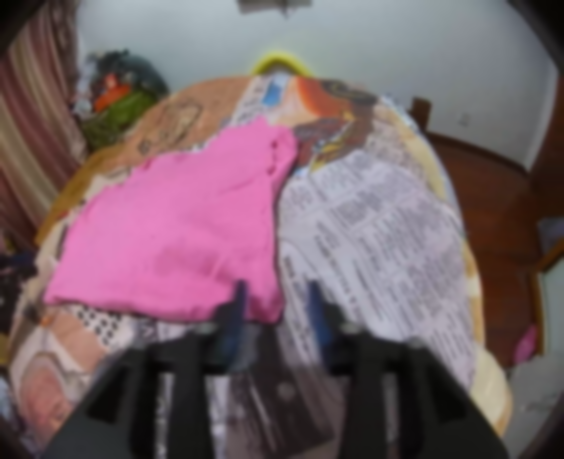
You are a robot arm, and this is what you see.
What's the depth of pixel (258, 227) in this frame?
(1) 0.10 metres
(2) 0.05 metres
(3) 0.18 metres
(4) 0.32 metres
(3)

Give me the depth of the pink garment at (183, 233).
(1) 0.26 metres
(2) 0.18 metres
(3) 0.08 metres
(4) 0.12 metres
(2)

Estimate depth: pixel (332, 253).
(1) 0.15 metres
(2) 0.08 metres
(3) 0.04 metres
(1)

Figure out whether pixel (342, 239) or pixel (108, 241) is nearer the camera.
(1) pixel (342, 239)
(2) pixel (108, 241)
(1)

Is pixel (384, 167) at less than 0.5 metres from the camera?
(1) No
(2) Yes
(2)

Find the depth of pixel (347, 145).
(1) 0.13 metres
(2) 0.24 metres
(2)

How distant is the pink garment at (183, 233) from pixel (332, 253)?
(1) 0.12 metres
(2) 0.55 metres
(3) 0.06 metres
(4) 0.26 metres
(1)

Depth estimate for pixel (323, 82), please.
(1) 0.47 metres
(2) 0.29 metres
(1)

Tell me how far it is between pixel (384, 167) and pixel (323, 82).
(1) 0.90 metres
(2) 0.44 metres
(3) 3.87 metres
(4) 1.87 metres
(2)

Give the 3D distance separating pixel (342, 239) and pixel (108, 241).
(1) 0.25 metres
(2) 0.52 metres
(1)

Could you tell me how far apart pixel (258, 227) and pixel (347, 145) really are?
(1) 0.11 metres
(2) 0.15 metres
(2)

